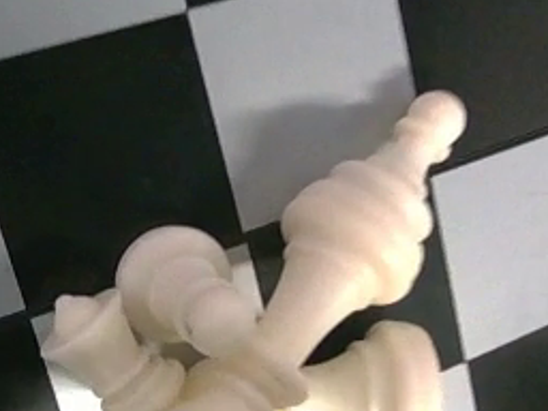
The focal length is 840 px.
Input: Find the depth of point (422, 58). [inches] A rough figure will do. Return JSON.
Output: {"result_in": 5}
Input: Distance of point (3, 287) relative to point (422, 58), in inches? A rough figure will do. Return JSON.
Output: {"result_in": 3}
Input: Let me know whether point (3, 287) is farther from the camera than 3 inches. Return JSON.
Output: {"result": true}
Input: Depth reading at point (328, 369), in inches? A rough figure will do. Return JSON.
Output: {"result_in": 5}
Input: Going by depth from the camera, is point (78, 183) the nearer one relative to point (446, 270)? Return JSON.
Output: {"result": true}
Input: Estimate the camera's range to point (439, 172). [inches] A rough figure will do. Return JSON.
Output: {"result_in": 5}
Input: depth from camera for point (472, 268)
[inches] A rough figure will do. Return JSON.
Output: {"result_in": 5}
